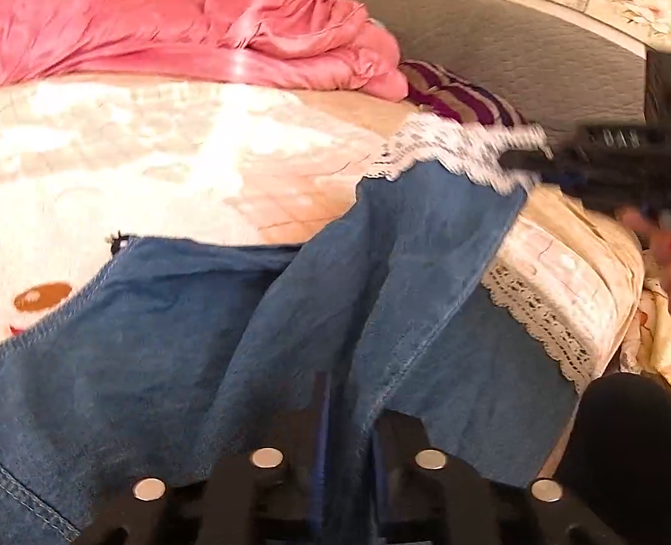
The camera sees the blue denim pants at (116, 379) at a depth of 0.13 m.
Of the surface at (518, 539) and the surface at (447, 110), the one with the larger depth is the surface at (447, 110).
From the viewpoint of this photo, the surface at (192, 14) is 0.68 m away.
